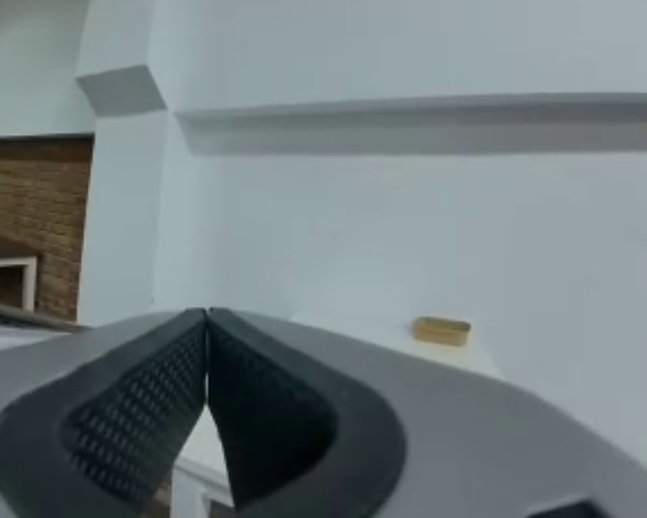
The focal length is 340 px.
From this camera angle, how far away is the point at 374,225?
1.215m

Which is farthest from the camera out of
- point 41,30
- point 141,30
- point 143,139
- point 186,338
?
point 41,30

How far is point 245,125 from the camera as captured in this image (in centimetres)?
124.6

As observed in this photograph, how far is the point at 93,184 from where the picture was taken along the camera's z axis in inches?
47.41

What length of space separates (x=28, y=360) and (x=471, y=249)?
123.6cm

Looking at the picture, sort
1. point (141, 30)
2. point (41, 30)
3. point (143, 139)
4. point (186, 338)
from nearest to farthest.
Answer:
point (186, 338) < point (141, 30) < point (143, 139) < point (41, 30)

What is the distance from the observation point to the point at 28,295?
1543 millimetres

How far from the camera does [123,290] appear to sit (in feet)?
3.988

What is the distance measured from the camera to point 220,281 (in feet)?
4.410

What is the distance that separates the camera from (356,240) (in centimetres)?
123.3

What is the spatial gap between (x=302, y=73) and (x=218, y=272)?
2.697ft

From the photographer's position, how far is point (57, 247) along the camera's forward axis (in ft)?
5.031

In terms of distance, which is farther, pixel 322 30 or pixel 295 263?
pixel 295 263

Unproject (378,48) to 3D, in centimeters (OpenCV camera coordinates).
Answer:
(21.5, -64.6, 98.5)

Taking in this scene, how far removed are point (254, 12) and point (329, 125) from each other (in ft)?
1.708

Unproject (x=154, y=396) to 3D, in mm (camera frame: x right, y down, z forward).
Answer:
(-40, 38, 83)

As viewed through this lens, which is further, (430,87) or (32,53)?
(32,53)

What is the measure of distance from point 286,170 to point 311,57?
422 millimetres

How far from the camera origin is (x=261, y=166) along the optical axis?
4.127 feet

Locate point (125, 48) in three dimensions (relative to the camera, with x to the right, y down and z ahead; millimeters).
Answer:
(-709, -757, 943)

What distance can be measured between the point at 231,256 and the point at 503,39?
3.939 feet

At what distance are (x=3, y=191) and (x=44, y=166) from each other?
1.611ft

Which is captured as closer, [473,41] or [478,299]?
[473,41]
